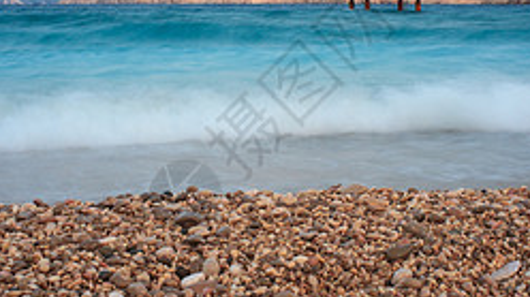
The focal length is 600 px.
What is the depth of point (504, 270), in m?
2.60
